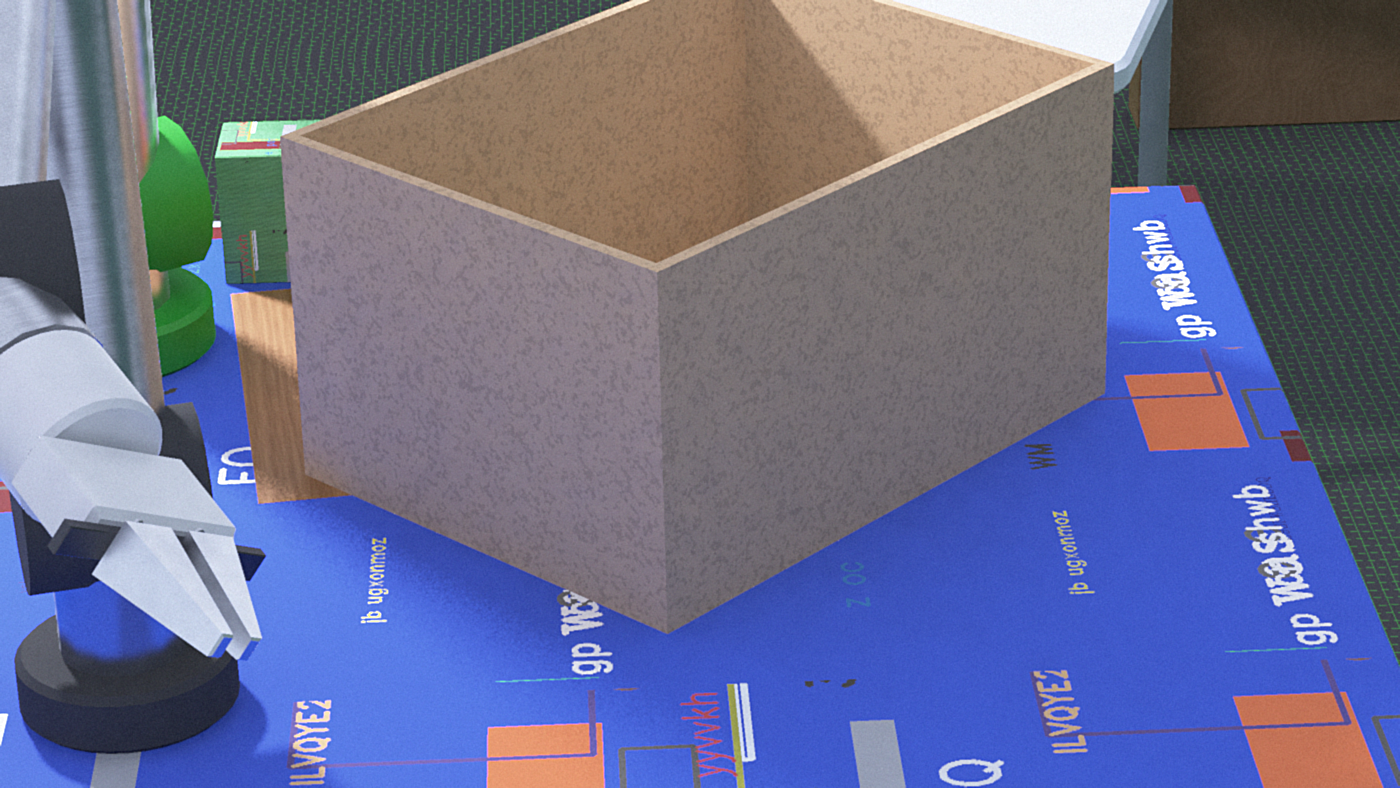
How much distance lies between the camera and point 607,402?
2.054m

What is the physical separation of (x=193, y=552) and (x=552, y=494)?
0.591m

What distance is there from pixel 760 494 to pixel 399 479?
0.231 m

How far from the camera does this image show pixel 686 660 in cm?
206.0

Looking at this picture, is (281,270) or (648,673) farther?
(281,270)

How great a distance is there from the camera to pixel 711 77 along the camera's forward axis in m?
2.435

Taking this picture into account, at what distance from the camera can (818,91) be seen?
242.0 cm

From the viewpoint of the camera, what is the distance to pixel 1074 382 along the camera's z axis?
2319 mm

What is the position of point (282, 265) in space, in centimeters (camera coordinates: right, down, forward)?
(-28.0, -8.6, 252.2)

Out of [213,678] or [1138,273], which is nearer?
[213,678]

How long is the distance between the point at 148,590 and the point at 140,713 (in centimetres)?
47.5

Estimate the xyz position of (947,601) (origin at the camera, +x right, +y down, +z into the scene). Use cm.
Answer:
(13.9, 11.7, 211.4)

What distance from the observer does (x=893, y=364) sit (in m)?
2.172

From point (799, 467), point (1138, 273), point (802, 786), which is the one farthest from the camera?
point (1138, 273)

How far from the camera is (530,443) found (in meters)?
2.113

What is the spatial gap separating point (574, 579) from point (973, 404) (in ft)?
0.919

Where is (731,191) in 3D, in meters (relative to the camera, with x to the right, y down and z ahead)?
(0.021, -0.134, 2.484)

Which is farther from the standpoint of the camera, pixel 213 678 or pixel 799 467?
pixel 799 467

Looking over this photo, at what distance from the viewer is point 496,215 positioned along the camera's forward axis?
2.065 m

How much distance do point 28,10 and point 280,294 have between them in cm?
80.9

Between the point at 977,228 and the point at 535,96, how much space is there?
0.991 feet

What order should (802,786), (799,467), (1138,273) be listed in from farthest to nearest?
(1138,273), (799,467), (802,786)

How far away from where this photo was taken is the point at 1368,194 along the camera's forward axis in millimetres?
4174
